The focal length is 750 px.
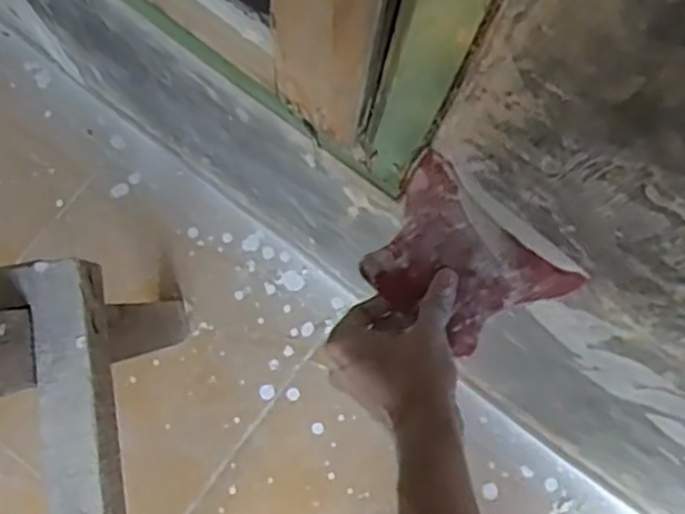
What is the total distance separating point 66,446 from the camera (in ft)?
1.70

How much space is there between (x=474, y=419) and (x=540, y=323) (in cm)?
44.7

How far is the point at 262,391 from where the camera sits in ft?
3.31

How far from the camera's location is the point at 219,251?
3.417ft

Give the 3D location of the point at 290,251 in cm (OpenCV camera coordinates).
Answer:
(-7.2, -0.7, 104.4)

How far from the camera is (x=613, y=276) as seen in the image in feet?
1.44

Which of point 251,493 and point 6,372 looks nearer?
point 6,372

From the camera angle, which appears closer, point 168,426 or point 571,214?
point 571,214

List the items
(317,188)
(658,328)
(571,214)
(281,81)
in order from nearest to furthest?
(571,214), (658,328), (281,81), (317,188)

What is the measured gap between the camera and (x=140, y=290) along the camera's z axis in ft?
3.33

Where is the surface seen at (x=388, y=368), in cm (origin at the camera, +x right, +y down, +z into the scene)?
(2.7, 6.5, 43.7)

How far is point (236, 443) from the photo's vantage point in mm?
996

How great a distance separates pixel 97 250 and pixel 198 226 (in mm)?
144

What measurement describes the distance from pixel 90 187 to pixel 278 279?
0.976ft

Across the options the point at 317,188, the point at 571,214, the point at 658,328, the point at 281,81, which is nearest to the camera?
the point at 571,214

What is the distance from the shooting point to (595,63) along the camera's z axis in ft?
0.94

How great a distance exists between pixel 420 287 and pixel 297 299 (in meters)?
0.55

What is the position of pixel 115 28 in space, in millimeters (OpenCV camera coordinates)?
(-214, -215, 693)

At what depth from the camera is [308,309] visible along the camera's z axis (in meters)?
1.04

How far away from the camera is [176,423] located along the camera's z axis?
39.01 inches

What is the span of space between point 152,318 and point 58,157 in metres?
0.34

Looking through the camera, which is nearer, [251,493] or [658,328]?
[658,328]

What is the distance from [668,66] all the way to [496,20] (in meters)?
0.07
